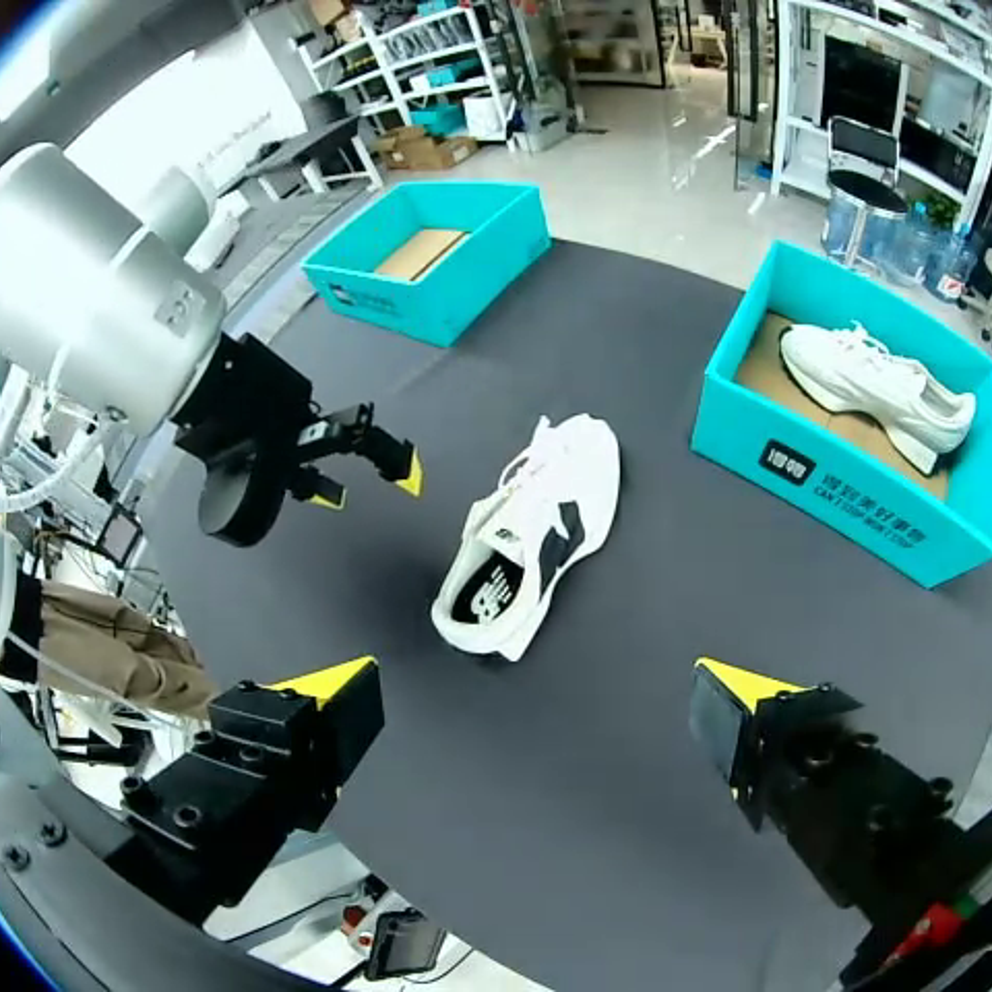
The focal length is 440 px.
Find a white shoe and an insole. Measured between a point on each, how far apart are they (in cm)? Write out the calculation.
White shoe: at (550, 511), depth: about 42.0 cm
Insole: at (490, 590), depth: about 43.8 cm
Gap in the image plane: about 10.1 cm
Depth gap = 43.8 - 42.0 = 1.8 cm
Total distance = sqrt(gap in the image plane^2 + depth gap^2) = sqrt(10.1^2 + 1.8^2) = 10.3 cm
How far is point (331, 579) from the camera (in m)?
0.529
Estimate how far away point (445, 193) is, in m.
0.689
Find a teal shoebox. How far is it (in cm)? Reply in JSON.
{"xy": [435, 304], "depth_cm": 56.7}
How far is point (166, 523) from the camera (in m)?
0.672
